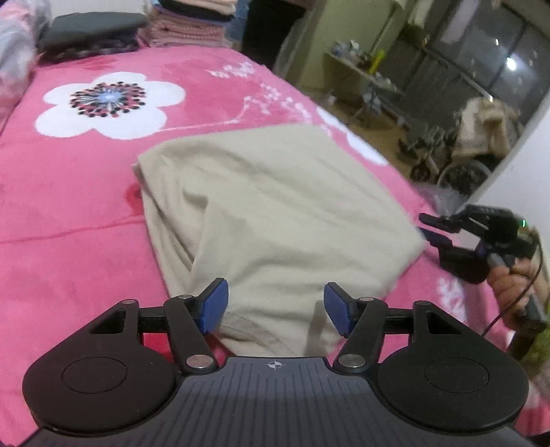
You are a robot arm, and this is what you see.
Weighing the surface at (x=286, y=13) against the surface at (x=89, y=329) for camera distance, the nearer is the surface at (x=89, y=329).
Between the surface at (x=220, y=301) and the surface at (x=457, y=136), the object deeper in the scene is the surface at (x=457, y=136).
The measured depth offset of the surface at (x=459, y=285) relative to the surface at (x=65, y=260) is 6.3 inches.
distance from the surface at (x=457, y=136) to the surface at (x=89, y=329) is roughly 68.5 inches
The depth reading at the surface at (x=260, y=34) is 41.8 inches.
